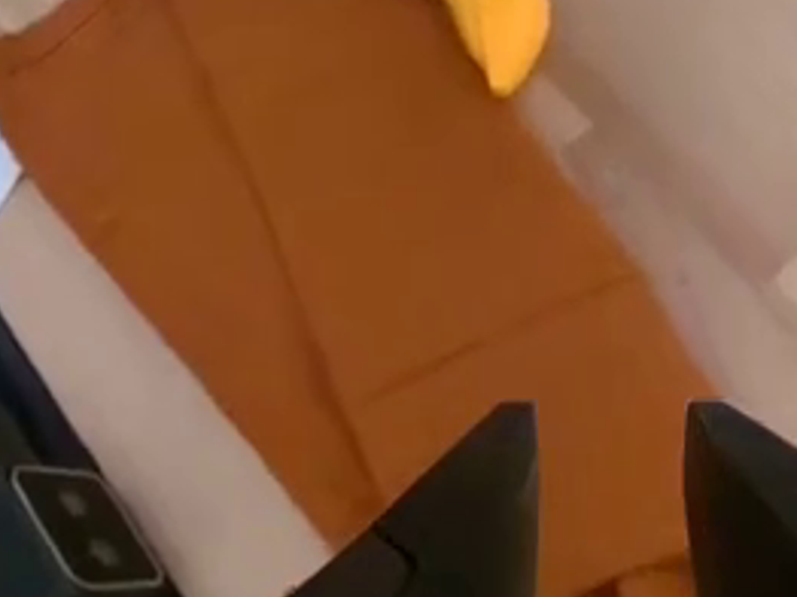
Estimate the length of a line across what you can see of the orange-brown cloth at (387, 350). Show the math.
Real span ≈ 13.0 cm
Edges: (262, 453), (576, 197)
Span in the image = √((576 - 262)² + (453 - 197)²) = 405 px
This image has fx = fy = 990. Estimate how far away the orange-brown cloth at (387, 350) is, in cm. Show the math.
Distance = focal length × real span / span in the image = 990 × 13.0 / 405 = 31.8 cm
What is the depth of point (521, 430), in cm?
9.6
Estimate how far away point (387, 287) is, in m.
0.317
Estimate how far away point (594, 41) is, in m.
0.344
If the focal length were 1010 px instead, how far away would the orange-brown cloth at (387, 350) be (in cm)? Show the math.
Distance = focal length × real span / span in the image = 1010 × 13.0 / 405 = 32.4 cm
